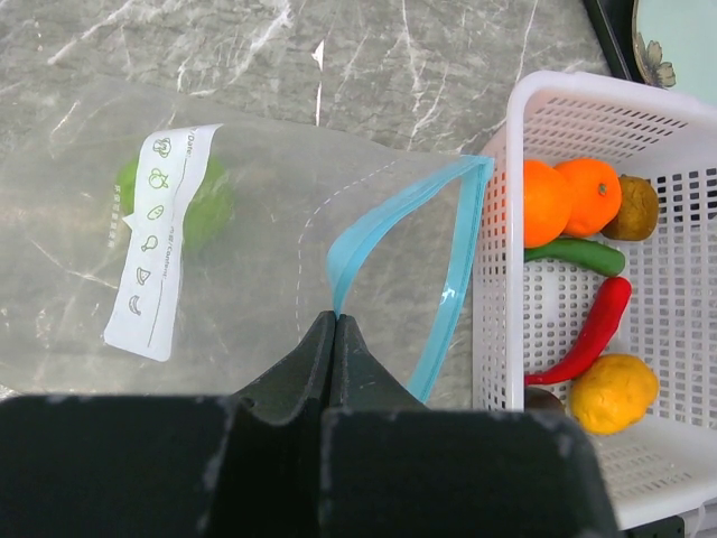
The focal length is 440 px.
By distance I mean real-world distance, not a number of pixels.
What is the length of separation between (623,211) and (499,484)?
479mm

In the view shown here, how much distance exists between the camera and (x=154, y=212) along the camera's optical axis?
29.5cm

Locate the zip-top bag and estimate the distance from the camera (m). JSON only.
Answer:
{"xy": [281, 224], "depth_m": 0.357}

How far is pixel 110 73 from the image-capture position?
1.029ft

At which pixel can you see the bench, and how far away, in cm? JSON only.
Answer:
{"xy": [392, 57], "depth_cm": 39.3}

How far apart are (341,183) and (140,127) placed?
0.159 meters

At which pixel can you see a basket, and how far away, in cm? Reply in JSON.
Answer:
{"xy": [499, 224], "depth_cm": 34.6}

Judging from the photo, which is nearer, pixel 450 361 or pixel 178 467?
pixel 178 467

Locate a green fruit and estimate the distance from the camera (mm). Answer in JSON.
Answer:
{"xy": [206, 204], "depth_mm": 335}

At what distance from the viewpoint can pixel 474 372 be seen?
1.347 feet

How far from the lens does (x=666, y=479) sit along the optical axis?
39.0cm

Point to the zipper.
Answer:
[459,271]

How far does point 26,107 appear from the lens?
11.63 inches

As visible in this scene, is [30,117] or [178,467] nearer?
[178,467]

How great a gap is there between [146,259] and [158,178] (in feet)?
0.182

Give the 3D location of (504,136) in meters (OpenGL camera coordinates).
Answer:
(0.114, 0.105, -0.337)

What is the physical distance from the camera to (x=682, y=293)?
430 mm

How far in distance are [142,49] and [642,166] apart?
1.572 feet

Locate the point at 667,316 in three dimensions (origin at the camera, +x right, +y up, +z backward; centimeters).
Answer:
(31.5, -4.5, -44.1)

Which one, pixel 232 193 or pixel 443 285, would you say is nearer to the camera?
pixel 232 193

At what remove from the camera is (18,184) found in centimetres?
29.3

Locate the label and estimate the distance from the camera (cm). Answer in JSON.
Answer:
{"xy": [163, 240], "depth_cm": 29.4}

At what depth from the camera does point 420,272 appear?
1.314 feet
